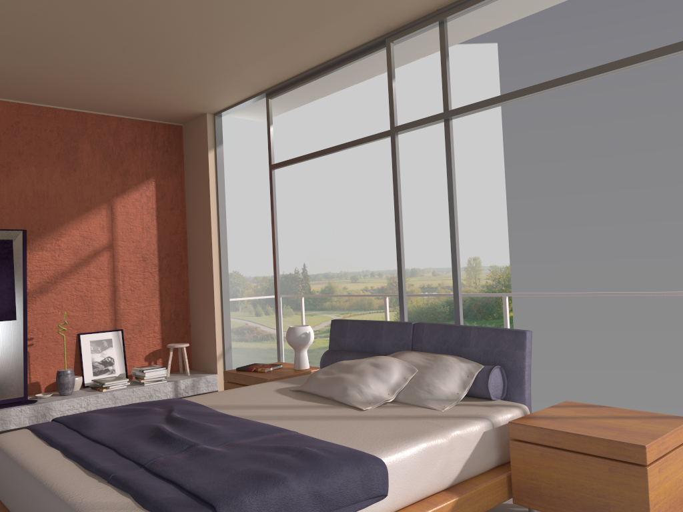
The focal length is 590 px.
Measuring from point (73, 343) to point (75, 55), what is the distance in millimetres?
2888

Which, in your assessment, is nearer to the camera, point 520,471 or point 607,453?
point 607,453

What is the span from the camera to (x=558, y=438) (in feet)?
8.60

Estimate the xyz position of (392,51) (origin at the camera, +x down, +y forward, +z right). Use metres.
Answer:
(-1.59, 4.61, 0.40)

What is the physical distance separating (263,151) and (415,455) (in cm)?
2189

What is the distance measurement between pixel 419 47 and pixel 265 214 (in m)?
18.9

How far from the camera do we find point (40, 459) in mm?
2551

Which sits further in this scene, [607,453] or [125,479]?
[607,453]

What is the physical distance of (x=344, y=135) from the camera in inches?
932

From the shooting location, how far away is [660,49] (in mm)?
3137

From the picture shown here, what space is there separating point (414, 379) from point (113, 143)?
15.2ft

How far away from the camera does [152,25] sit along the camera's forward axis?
168 inches

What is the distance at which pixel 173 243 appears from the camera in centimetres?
683

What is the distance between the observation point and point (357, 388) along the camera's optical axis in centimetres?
335

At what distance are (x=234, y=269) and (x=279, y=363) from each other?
18.6 m

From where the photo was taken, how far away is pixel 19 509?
7.91ft

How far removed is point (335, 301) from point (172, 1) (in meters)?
19.9

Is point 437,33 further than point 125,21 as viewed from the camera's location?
Yes

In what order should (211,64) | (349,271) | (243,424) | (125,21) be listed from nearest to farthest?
(243,424) < (125,21) < (211,64) < (349,271)

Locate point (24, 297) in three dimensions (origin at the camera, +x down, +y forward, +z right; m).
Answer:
(0.37, 5.39, -2.89)

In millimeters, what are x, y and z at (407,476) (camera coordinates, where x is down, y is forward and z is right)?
(920, 2468, 274)

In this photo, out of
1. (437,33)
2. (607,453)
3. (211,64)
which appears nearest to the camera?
(607,453)

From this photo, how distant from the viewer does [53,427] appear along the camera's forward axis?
3.06m
